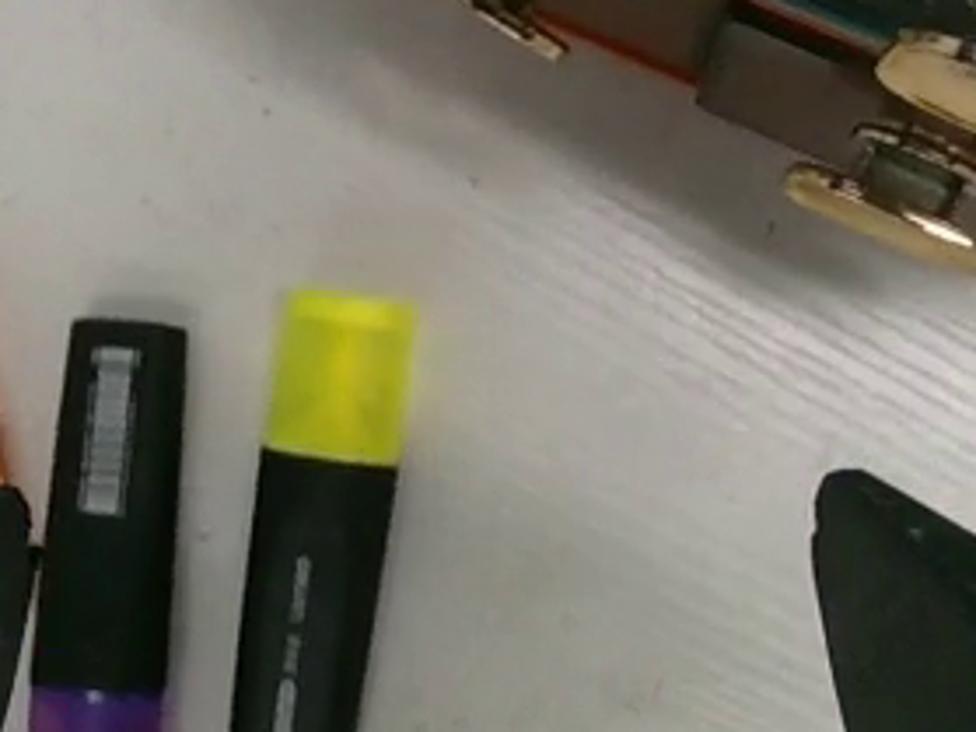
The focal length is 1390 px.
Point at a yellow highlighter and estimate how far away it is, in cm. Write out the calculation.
Pixel: (334, 443)
Edge pixels: (250, 548), (378, 568)
Size in the image = √((378 − 250)² + (568 − 548)²) = 130 px
Physical size ≈ 2.5 cm
Depth = focal length × physical size ÷ size in the image = 1390 × 2.5 ÷ 130 = 26.7 cm
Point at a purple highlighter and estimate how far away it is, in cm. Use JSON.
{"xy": [117, 474], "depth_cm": 27.1}
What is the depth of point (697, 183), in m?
0.278
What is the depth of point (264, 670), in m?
0.268
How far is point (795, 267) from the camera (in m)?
0.276
